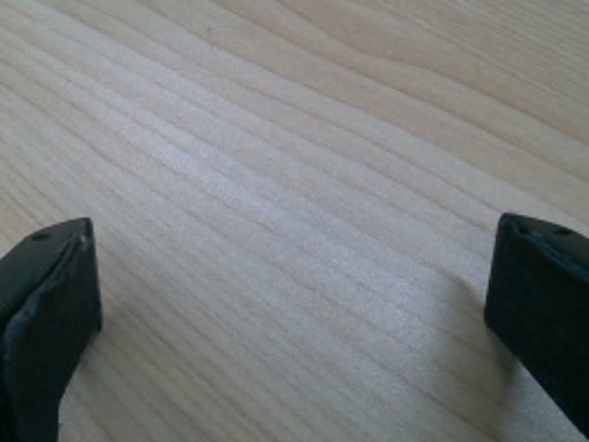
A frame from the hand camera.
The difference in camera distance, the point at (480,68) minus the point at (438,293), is 3.0 cm.
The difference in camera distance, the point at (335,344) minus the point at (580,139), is -2.9 cm.
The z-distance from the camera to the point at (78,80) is 12.8 cm.
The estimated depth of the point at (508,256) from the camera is 8.7 cm.
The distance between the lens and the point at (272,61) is 13.6 cm.
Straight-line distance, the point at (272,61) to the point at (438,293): 7.3 cm.
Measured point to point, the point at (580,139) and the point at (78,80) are 12.9 cm apart.
